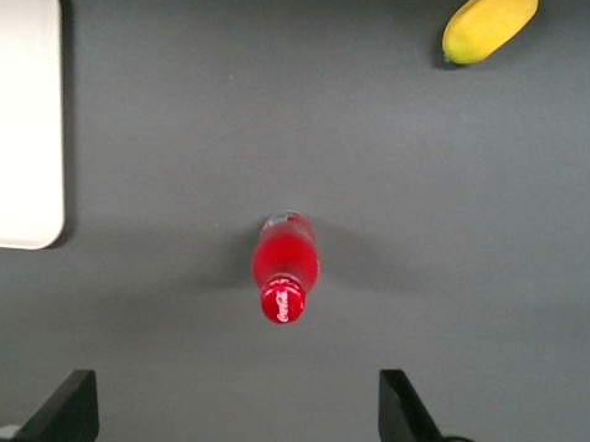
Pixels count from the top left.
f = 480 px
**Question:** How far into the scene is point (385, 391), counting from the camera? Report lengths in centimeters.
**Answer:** 13.4 centimeters

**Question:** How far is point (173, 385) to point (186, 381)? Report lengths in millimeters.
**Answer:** 16 millimeters

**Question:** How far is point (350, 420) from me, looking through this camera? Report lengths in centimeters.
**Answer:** 51.9 centimeters

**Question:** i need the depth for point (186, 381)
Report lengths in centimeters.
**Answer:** 50.7 centimeters

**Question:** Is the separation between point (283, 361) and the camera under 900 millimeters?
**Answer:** Yes

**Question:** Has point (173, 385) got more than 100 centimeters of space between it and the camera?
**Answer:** No

